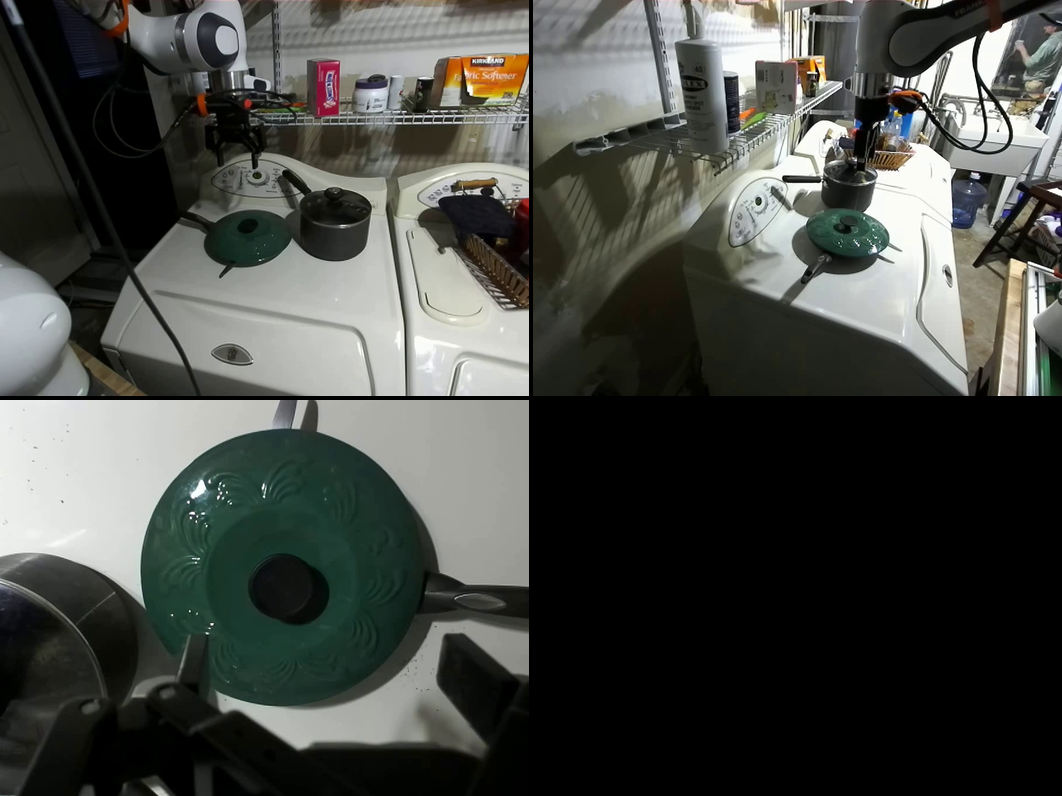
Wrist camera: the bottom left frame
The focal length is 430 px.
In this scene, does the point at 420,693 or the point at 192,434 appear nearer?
the point at 192,434

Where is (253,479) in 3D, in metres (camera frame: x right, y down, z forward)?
(-0.009, -0.093, 0.337)

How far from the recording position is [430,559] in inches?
16.10

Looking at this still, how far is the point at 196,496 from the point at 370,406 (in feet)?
0.553

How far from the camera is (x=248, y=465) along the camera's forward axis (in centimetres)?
33.6

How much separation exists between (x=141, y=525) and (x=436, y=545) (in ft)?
0.899

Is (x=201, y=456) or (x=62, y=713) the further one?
(x=201, y=456)

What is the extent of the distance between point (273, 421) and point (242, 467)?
0.065 m

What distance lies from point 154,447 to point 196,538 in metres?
0.099

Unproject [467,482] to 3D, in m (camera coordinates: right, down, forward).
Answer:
(0.180, -0.103, 0.390)

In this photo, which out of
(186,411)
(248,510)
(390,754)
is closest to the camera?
(390,754)

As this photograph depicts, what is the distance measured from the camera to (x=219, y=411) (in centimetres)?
37.1

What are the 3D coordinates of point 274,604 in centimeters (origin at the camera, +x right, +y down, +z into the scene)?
(0.8, 0.5, 34.2)

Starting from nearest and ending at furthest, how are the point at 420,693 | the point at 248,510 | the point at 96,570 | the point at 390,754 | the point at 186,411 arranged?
1. the point at 390,754
2. the point at 248,510
3. the point at 186,411
4. the point at 96,570
5. the point at 420,693

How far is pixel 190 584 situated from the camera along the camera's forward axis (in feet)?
1.177

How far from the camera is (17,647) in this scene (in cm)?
29.9

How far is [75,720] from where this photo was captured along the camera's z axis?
100mm

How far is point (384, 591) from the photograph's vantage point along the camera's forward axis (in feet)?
1.183

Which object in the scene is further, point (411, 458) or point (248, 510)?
point (411, 458)

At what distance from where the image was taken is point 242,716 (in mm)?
97

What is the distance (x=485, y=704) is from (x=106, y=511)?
35.4 centimetres

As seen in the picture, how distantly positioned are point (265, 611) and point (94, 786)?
0.263 metres

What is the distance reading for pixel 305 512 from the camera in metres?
0.339
